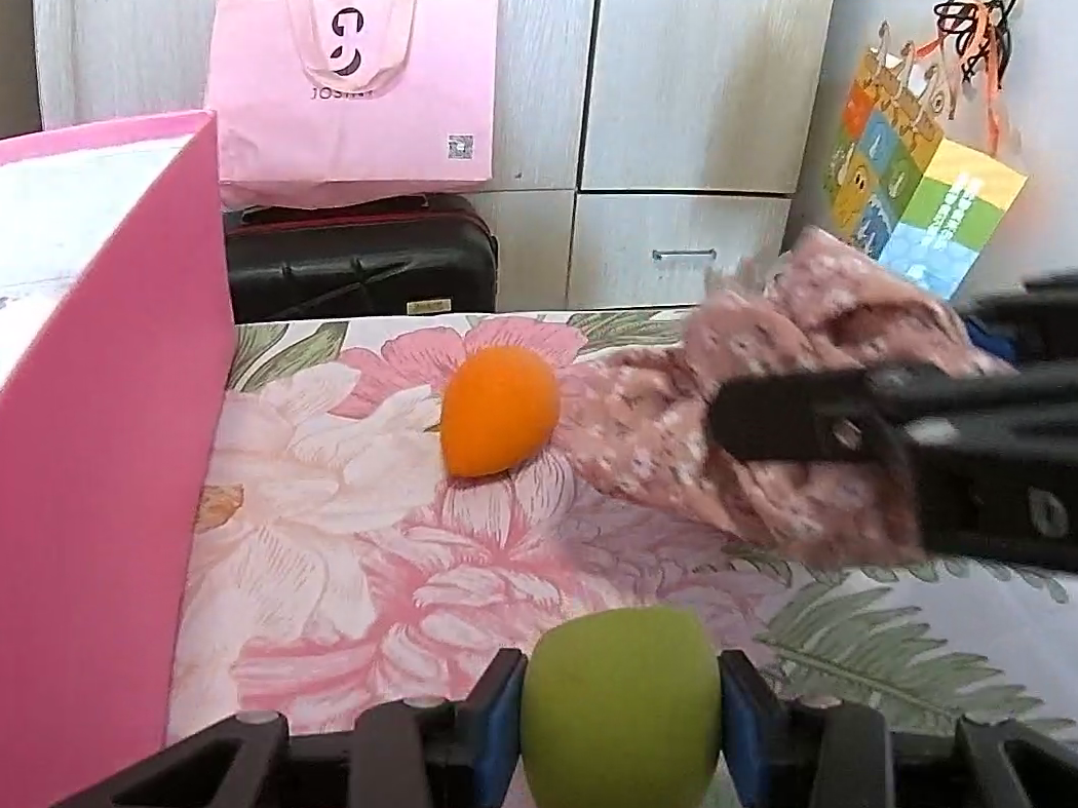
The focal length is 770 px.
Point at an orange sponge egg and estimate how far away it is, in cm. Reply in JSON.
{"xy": [500, 404], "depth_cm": 25.4}
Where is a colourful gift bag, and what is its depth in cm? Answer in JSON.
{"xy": [916, 195], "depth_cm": 65.6}
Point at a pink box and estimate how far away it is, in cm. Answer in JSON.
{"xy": [15, 672], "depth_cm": 9.2}
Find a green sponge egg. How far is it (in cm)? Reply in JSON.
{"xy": [619, 700], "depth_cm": 12.9}
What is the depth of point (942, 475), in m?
0.099
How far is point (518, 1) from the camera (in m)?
0.783
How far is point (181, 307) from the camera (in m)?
0.214
